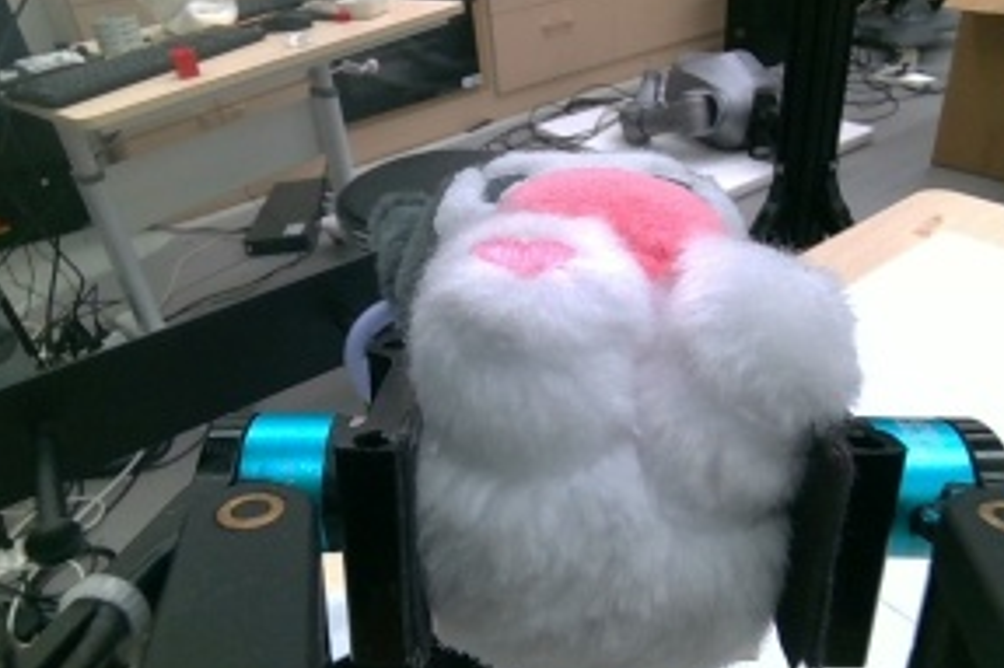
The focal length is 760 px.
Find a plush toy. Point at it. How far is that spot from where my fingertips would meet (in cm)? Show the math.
Where the fingertips would meet: pixel (575, 399), depth ≈ 11.4 cm
Plush toy: pixel (631, 344), depth ≈ 7.5 cm
Forward = object depth - fingertip depth = 7.5 - 11.4 = -3.9 cm
Right of the fingertips ≈ 0.2 cm
Down from the fingertips ≈ -0.8 cm
Straight-line distance = √(forward² + right² + down²) = √((-3.9)² + 0.2² + (-0.8)²) = 4.0 cm
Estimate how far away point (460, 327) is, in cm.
7.5
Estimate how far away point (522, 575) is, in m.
0.07
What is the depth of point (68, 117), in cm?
109.8
